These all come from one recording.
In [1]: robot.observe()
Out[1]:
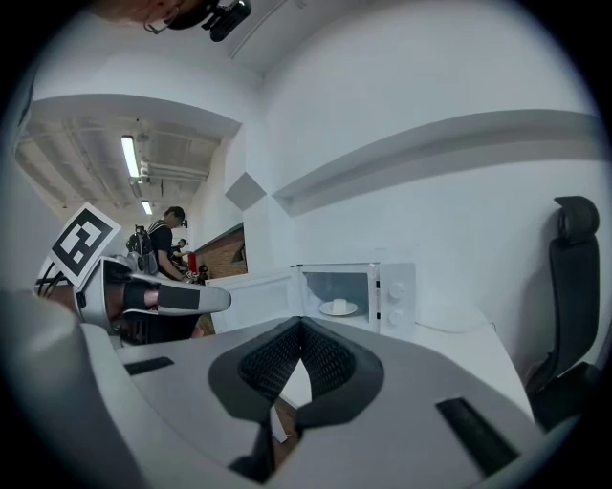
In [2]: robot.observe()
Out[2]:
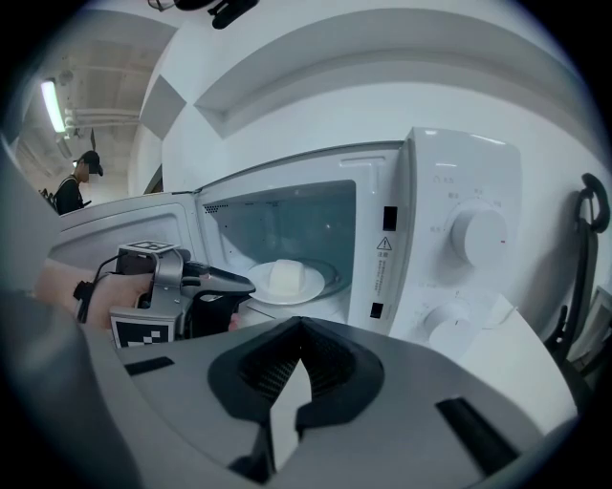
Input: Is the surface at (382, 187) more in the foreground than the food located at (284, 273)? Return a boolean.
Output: True
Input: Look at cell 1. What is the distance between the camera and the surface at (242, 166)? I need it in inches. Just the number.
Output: 33.0
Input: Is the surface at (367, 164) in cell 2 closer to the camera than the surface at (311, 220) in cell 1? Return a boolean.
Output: True
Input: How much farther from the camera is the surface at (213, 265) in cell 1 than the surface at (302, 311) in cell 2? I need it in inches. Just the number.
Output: 91.2
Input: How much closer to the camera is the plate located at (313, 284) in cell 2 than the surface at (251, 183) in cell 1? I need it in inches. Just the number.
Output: 24.8
